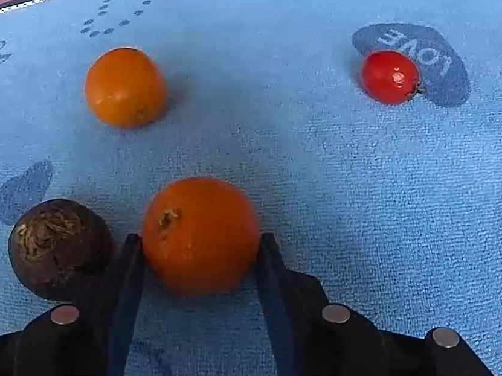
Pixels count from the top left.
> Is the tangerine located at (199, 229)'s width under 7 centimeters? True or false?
True
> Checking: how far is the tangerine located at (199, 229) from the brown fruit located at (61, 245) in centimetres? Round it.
5 centimeters
